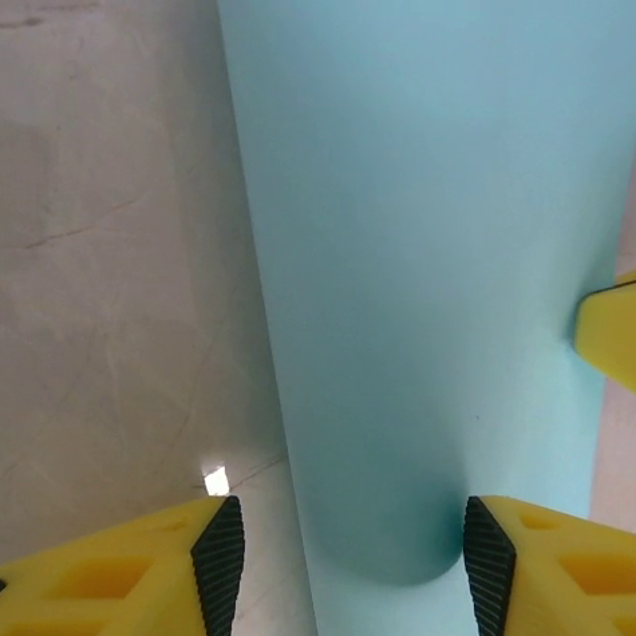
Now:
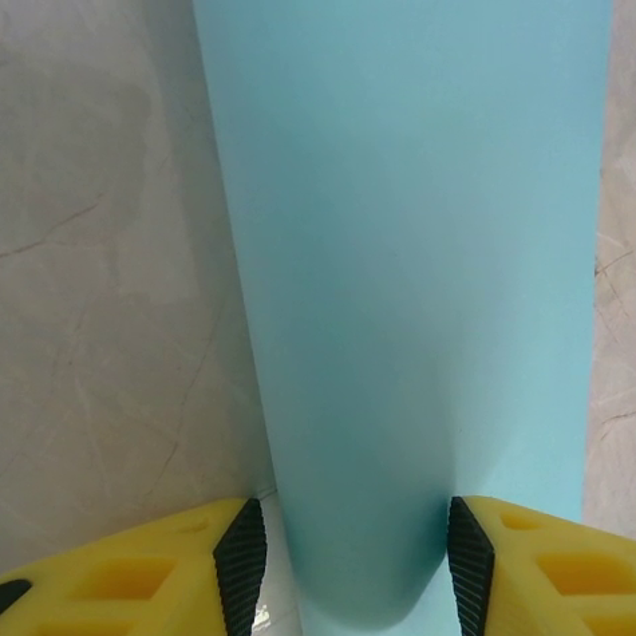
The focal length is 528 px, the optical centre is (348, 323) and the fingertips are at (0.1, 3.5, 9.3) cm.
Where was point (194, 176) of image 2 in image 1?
[216, 181]
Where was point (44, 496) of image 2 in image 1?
[71, 459]
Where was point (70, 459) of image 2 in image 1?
[96, 425]
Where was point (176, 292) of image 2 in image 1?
[197, 279]
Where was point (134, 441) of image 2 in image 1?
[152, 410]
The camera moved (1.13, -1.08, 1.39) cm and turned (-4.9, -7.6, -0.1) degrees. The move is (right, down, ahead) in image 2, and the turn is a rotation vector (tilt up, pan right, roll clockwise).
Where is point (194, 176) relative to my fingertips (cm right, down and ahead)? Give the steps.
Match in image 1: (216, 181)
Lens distortion: small
Corrected for the turn = (216, 181) rotated by (4.9, 7.6, 0.1) degrees = (286, 135)
Shift in x = 286 - 194 = 92 px
Pixels from centre = 286 - 348 = -62 px
Depth = (focal length · move right - pixels from centre · move ahead) / shift = (528 · 1.13 - (-62) · 1.39) / 92 = (596.64 - (-86.18)) / 92 = 682.82 / 92 = 7.4 cm
Right of the camera = (x - centre x) · depth / focal length = (194 - 348) · 7.4 / 528 = -2.2 cm
Down from the camera = (y - centre y) · depth / focal length = (176 - 323) · 7.4 / 528 = -2.1 cm
Offset = (right, down, depth) - fingertips = (-2.2, -2.1, 7.4) - (0.1, 3.5, 9.3) = (-2.3, -5.6, -1.9) cm
If I closed now, would that point be between the fingertips? no
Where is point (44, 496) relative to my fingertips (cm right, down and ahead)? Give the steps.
Match in image 1: (71, 459)
Lens distortion: small
Corrected for the turn = (71, 459) rotated by (4.9, 7.6, 0.1) degrees = (159, 405)
Shift in x = 159 - 44 = 115 px
Pixels from centre = 159 - 348 = -189 px
Depth = (focal length · move right - pixels from centre · move ahead) / shift = (528 · 1.13 - (-189) · 1.39) / 115 = (596.64 - (-262.71)) / 115 = 859.35 / 115 = 7.5 cm
Right of the camera = (x - centre x) · depth / focal length = (44 - 348) · 7.5 / 528 = -4.3 cm
Down from the camera = (y - centre y) · depth / focal length = (496 - 323) · 7.5 / 528 = 2.5 cm
Offset = (right, down, depth) - fingertips = (-4.3, 2.5, 7.5) - (0.1, 3.5, 9.3) = (-4.4, -1.0, -1.8) cm
If I closed now, would that point be between the fingertips? maybe
